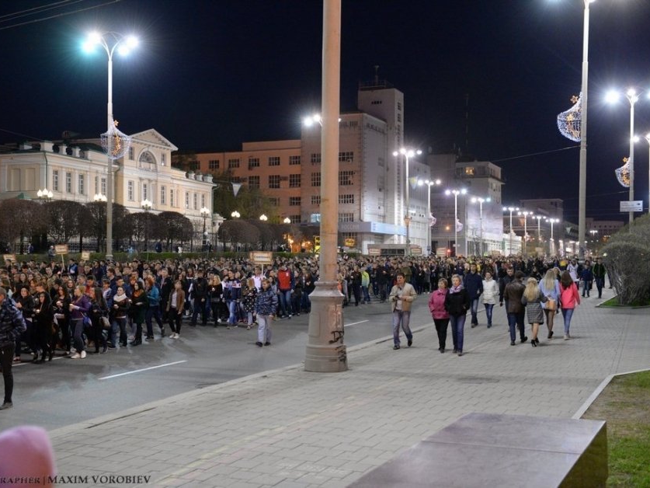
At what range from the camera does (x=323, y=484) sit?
5949 millimetres

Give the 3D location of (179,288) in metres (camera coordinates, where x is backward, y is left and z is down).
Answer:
(-18.88, 3.78, 1.16)

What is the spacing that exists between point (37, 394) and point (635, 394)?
28.0 ft

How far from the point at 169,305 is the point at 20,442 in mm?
17094

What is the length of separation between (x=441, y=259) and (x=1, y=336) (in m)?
40.4

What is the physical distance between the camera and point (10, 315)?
10.1 meters

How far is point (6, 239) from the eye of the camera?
149ft

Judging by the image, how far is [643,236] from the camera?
29.1m

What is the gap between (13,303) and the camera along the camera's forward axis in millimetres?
10611

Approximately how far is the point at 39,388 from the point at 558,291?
11702 millimetres

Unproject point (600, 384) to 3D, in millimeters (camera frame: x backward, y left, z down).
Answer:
(-10737, -4037, 2053)

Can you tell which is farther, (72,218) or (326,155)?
(72,218)

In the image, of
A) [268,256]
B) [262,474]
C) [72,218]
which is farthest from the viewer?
[72,218]

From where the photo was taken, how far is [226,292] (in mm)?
22096

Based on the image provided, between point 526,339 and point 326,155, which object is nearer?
point 326,155

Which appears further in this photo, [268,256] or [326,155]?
[268,256]

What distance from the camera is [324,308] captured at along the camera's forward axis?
12.4 metres

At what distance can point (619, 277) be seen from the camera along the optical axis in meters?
27.5

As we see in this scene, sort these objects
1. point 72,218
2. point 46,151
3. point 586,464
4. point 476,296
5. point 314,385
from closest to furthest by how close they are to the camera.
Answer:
point 586,464 → point 314,385 → point 476,296 → point 72,218 → point 46,151

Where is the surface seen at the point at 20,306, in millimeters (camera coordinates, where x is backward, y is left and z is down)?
(-14766, 6182, 1270)

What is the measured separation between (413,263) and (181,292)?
21.4 metres

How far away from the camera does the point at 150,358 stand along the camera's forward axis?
14793 mm

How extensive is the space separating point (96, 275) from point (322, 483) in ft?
73.4
